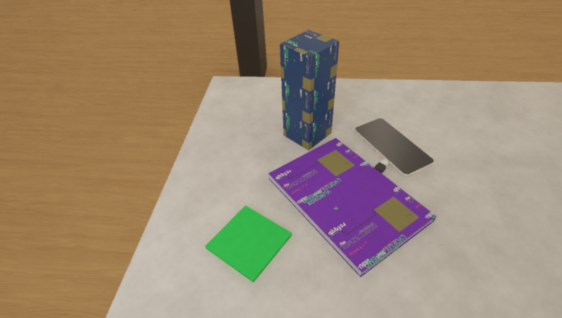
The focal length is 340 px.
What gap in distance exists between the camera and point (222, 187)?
2.025 ft

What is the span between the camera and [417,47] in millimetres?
2313

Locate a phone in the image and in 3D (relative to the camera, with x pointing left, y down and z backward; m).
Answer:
(394, 148), at (-0.219, -0.021, -0.662)

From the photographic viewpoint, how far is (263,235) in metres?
0.53

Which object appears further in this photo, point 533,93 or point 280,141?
point 533,93

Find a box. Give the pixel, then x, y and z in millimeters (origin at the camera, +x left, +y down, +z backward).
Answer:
[308, 87], at (-46, -121, -578)

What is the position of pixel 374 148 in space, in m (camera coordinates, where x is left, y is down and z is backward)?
(-0.181, -0.020, -0.664)

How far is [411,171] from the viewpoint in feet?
2.02

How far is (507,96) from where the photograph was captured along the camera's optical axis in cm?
78.2

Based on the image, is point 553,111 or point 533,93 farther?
point 533,93

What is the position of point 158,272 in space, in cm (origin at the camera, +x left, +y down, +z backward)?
(18.0, 16.6, -50.3)

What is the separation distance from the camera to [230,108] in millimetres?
787

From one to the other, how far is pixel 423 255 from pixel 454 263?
43 millimetres

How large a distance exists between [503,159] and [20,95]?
2.47 m

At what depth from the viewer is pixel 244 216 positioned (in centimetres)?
56.0

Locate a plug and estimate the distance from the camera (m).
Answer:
(382, 165), 0.621 m

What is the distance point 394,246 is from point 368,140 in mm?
244

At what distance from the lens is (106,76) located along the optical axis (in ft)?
7.18

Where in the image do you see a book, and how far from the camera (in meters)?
(351, 204), 0.560 meters

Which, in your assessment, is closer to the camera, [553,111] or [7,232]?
[553,111]

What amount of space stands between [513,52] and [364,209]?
7.504 ft
